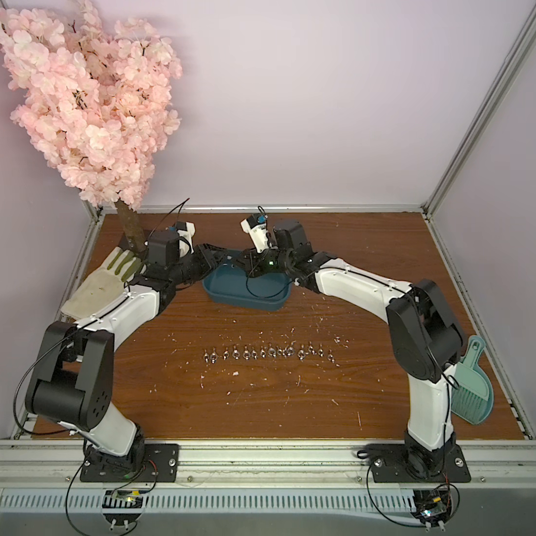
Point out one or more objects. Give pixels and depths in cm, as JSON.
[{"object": "pink artificial blossom tree", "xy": [100, 107], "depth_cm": 73.0}]
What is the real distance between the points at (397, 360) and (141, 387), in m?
0.600
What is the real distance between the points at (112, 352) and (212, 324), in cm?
49.1
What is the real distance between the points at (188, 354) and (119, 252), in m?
0.402
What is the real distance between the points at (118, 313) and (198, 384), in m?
0.393
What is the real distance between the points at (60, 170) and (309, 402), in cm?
75.1
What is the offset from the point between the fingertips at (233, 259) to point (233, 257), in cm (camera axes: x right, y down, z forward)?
0.1, -0.4, -1.0
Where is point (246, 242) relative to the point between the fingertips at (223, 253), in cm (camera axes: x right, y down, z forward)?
5.6, -2.9, -5.0
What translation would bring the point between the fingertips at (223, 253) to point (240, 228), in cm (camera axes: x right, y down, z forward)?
4.2, -6.3, -4.2
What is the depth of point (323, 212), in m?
1.244
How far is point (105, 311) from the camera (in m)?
0.551
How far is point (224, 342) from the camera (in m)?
0.926
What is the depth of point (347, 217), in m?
1.221
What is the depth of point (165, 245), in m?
0.700
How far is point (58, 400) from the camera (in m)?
0.456
